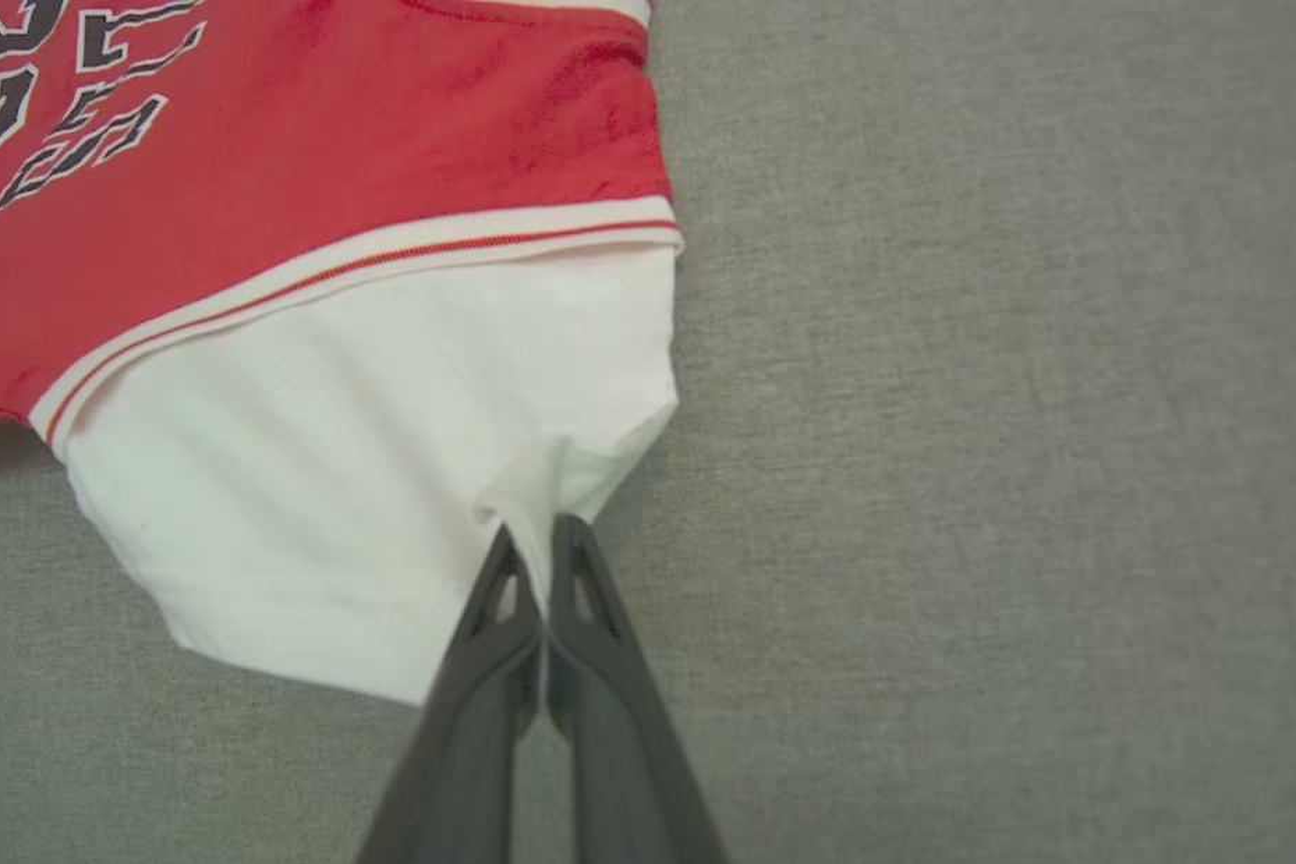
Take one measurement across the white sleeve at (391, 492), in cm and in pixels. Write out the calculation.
True size ≈ 14.7 cm
Edge pixels: (132, 579), (676, 398)
Apparent size = √((676 − 132)² + (579 − 398)²) = 573 px
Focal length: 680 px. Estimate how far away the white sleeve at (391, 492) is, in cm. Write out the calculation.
Distance = focal length × true size / apparent size = 680 × 14.7 / 573 = 17.4 cm
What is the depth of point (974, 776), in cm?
14.6
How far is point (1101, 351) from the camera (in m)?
0.156
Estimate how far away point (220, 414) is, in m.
0.177
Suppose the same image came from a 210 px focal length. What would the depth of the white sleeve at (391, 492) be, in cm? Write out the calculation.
Distance = focal length × true size / apparent size = 210 × 14.7 / 573 = 5.4 cm
